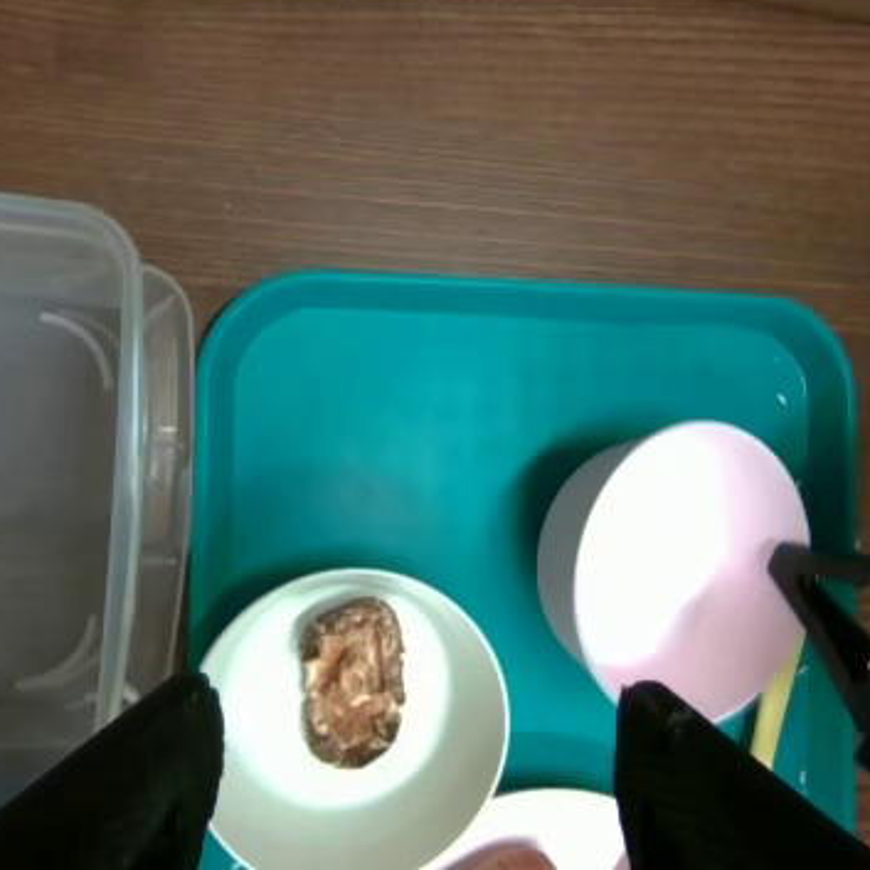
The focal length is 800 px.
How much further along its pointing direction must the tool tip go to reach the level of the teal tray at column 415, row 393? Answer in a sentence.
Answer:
The teal tray at column 415, row 393 lies ahead of the gripper tips, along the gripper axis, by 0.248 m.
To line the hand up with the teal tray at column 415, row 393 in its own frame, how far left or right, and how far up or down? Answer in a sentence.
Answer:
To line the gripper up with the teal tray at column 415, row 393 in its own frame, it should move 0.003 m left and 0.067 m down.
